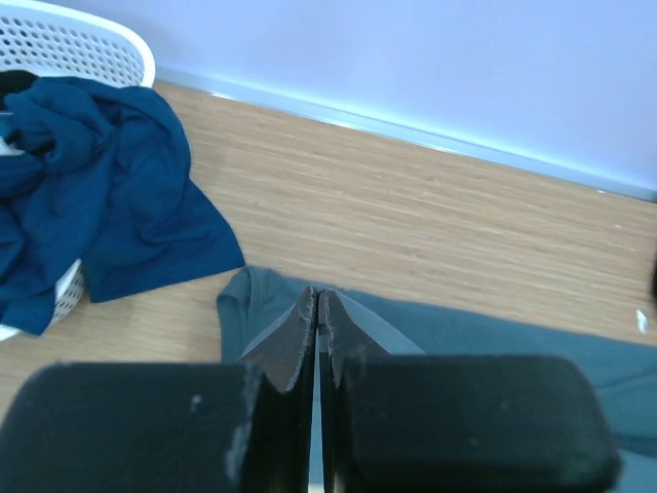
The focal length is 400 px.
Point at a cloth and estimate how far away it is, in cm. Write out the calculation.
Pixel: (99, 190)
Edges: (50, 78), (123, 296)
Apparent size = sqrt((123 - 50)^2 + (296 - 78)^2) = 230 px
True size ≈ 20.7 cm
Depth = focal length * true size / apparent size = 400 * 20.7 / 230 = 36.0 cm
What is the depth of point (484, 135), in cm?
55.7
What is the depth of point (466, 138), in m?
0.568
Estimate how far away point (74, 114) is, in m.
0.321
